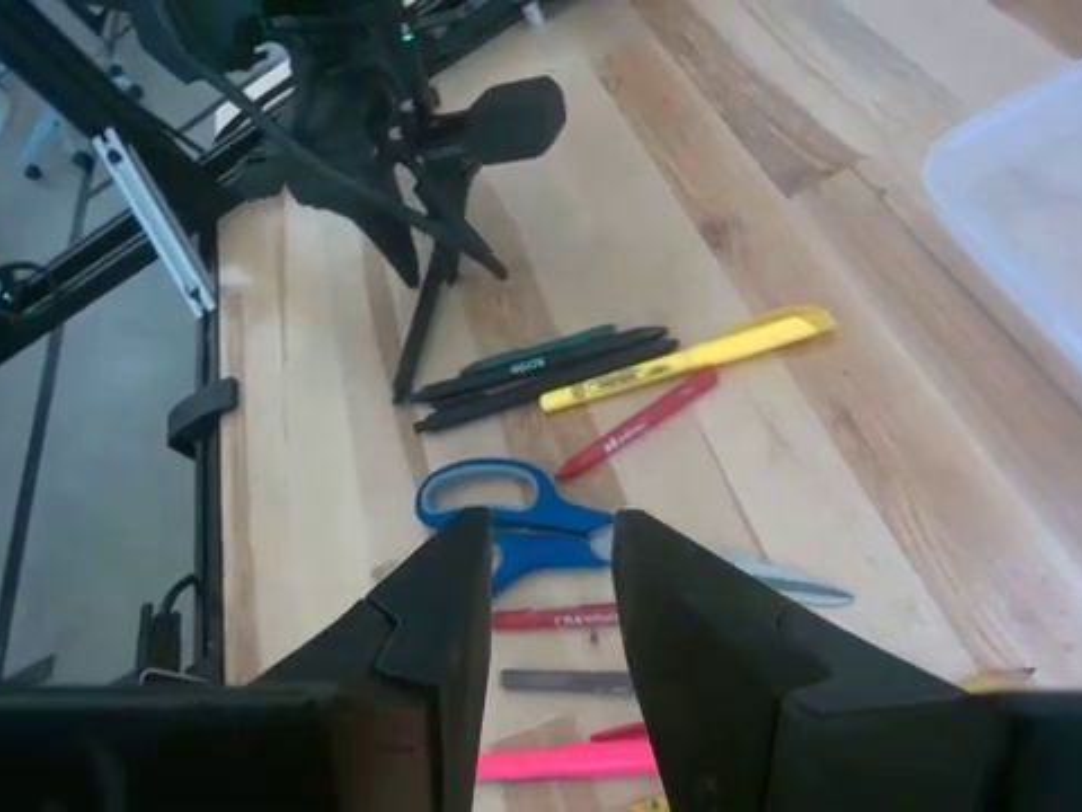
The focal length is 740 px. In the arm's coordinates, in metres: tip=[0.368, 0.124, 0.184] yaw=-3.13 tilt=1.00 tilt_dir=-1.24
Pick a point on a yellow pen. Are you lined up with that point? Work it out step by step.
Yellow pen: at (785, 325)
Going straight down, the gripper lands at: (764, 733)
Gap right in the picture ≈ 0.042 m
Gap up in the picture ≈ 0.162 m
Picture right, in the arm's axes = (cos(yaw), sin(yaw)) = (cos(-3.13), sin(-3.13)) = (-1.000, -0.012)
Picture up, in the arm's axes = (-sin(yaw), cos(yaw)) = (0.012, -1.000)
Move = gap right * picture right + gap up * picture up = 0.042 * (-1.000, -0.012) + 0.162 * (0.012, -1.000) = (-0.040, -0.163) m
Target = tip + move = (0.368, 0.124) + (-0.040, -0.163) = (0.328, -0.039) m
Distance to move = sqrt((-0.040)^2 + (-0.163)^2) = 0.168 m
Lined up (within 0.02 m)? 0.168 >= 0.02, so no
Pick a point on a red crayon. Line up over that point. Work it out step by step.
Red crayon: at (659, 409)
Going straight down, the gripper lands at: (764, 733)
Gap right in the picture ≈ -0.019 m
Gap up in the picture ≈ 0.139 m
Picture right, in the arm's axes = (cos(yaw), sin(yaw)) = (cos(-3.13), sin(-3.13)) = (-1.000, -0.012)
Picture up, in the arm's axes = (-sin(yaw), cos(yaw)) = (0.012, -1.000)
Move = gap right * picture right + gap up * picture up = -0.019 * (-1.000, -0.012) + 0.139 * (0.012, -1.000) = (0.021, -0.139) m
Target = tip + move = (0.368, 0.124) + (0.021, -0.139) = (0.389, -0.015) m
Distance to move = sqrt(0.021^2 + (-0.139)^2) = 0.141 m
Lined up to begin with (within 0.02 m)? 0.141 >= 0.02, so no
